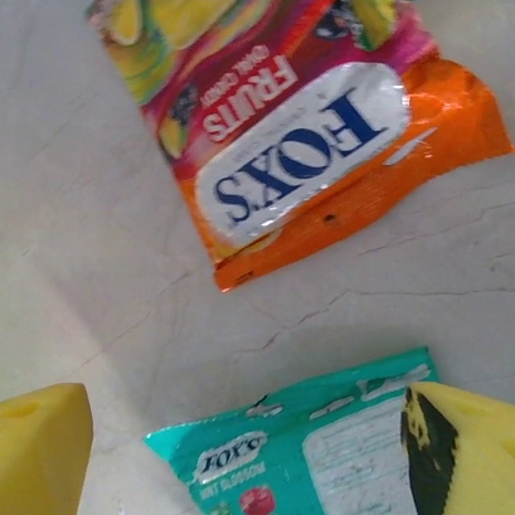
what side of the gripper is the teal packet at (306, 471) on, horizontally speaking, in this image?

Right.

Hey, if the robot just pushed the gripper straight forward, would it end up more than 2 cm off from the orange packet at (306, 132)? Yes or no?

Yes.

